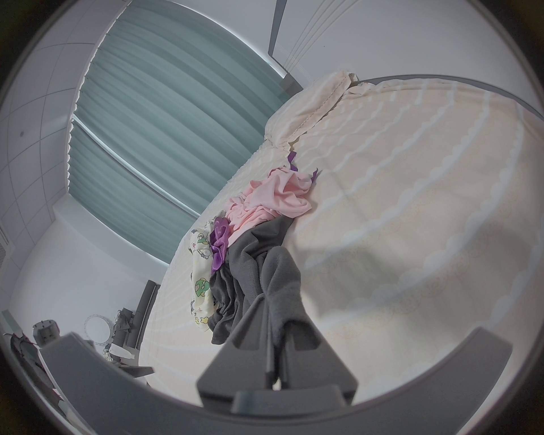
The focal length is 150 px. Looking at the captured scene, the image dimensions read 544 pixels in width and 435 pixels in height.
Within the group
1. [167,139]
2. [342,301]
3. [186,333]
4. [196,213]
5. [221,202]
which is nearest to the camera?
[342,301]

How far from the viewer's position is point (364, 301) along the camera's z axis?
117mm

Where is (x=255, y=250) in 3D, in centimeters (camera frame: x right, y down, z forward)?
(-2.2, 4.6, 20.4)

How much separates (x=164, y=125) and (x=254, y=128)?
945 millimetres

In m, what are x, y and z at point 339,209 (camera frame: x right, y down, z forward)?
(0.101, -0.012, 0.207)

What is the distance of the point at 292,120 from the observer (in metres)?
0.479

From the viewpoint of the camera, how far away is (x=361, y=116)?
0.952 feet

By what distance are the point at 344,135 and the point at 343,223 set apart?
0.823 feet

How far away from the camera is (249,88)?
1055mm

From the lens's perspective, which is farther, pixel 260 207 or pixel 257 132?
pixel 257 132

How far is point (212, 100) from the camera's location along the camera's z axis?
107.5cm

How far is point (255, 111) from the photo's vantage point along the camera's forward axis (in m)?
1.190

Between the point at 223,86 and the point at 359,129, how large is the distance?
1387mm

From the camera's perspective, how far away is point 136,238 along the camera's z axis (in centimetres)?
201.2

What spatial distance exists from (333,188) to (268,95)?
1.391m

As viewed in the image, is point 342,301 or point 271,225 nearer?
point 342,301

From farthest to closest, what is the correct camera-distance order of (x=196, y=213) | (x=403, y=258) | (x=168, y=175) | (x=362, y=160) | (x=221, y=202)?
(x=196, y=213)
(x=168, y=175)
(x=221, y=202)
(x=362, y=160)
(x=403, y=258)

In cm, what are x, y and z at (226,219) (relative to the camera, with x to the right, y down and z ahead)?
(-11.0, 0.3, 35.3)

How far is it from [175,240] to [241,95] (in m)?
2.209

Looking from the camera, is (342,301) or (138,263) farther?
(138,263)

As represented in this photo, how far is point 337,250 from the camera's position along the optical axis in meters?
0.174

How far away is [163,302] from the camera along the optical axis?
0.767 meters

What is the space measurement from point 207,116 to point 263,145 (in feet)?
2.483
